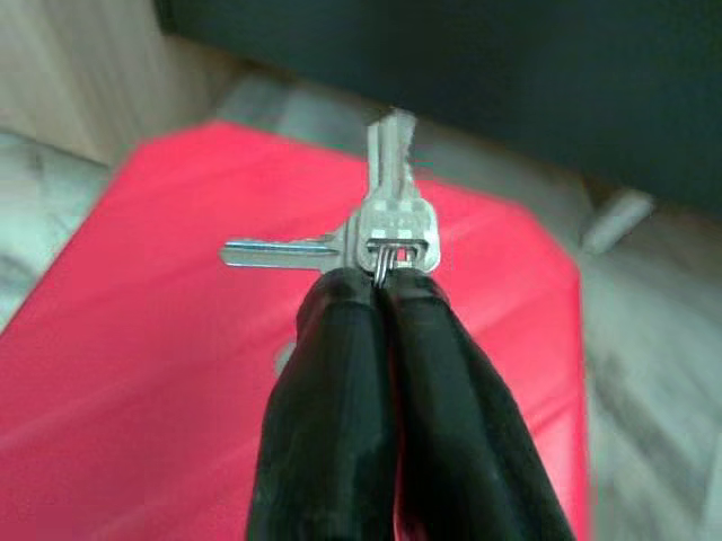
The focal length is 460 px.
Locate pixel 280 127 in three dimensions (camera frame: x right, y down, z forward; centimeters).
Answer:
(-15.7, -26.8, 87.8)

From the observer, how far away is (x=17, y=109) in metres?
0.657

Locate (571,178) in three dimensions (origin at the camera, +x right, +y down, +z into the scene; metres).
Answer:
(0.426, -0.175, 0.906)

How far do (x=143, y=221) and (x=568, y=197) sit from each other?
2.755ft

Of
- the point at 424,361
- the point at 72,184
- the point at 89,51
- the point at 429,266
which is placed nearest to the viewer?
the point at 424,361

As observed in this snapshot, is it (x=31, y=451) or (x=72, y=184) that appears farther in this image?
(x=72, y=184)

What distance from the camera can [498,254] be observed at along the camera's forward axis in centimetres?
24.2

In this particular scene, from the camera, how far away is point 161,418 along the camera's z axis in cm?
17.8

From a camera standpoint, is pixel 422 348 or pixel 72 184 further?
pixel 72 184

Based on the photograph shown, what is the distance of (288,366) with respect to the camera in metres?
0.067

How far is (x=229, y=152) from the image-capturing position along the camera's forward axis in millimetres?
253

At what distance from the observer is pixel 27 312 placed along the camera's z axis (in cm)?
19.7

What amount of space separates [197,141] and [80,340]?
0.408ft

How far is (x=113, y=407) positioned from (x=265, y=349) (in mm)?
63

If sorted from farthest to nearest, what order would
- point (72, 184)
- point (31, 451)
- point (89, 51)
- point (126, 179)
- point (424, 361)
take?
point (72, 184)
point (89, 51)
point (126, 179)
point (31, 451)
point (424, 361)

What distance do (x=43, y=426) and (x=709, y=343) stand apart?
3.070 ft

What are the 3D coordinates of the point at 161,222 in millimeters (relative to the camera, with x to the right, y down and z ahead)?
(-99, -21, 225)

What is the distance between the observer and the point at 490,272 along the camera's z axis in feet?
0.771

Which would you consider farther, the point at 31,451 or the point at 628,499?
the point at 628,499

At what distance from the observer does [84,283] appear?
0.203 metres

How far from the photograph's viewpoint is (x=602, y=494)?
60.6cm

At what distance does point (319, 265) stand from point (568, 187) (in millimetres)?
902

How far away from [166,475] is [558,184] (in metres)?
0.894
